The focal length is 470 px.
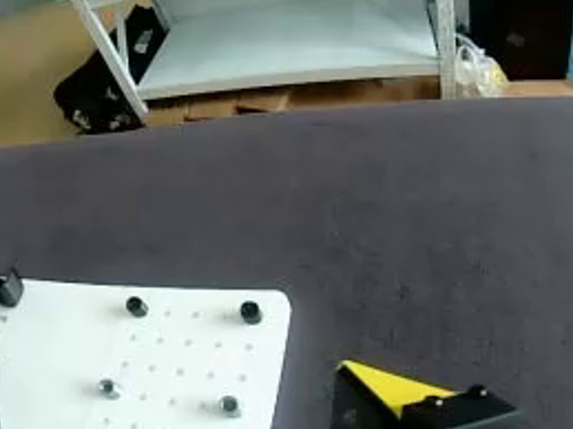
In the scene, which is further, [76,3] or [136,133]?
[76,3]

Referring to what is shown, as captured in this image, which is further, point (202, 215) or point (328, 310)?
point (202, 215)

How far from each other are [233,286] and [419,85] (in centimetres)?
143.0

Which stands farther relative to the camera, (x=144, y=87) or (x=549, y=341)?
(x=144, y=87)

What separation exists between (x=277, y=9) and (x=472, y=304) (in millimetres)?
1756

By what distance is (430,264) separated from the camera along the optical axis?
294 millimetres

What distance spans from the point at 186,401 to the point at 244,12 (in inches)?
72.33

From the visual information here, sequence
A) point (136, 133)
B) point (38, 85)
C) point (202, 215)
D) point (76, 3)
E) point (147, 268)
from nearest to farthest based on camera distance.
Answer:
point (147, 268) → point (202, 215) → point (136, 133) → point (76, 3) → point (38, 85)

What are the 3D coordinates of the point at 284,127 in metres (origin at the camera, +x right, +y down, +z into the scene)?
(-0.001, -0.076, 0.405)

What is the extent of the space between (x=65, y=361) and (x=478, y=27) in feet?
5.234

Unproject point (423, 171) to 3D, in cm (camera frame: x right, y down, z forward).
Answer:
(10.4, -3.1, 34.2)

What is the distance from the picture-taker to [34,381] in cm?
27.9

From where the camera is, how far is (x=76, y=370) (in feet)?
0.921

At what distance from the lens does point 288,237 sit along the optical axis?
329 mm

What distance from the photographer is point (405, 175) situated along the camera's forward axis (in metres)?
0.343

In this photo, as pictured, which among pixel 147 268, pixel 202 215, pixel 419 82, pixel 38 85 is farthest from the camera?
pixel 38 85

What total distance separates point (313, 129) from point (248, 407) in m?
0.237

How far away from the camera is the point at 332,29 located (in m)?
1.606

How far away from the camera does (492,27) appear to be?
132.7cm

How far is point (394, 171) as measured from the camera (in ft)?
1.144

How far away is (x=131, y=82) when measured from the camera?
1.608 metres

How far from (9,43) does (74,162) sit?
3.291 meters

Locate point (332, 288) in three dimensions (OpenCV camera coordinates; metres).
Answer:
(0.031, 0.047, 0.297)
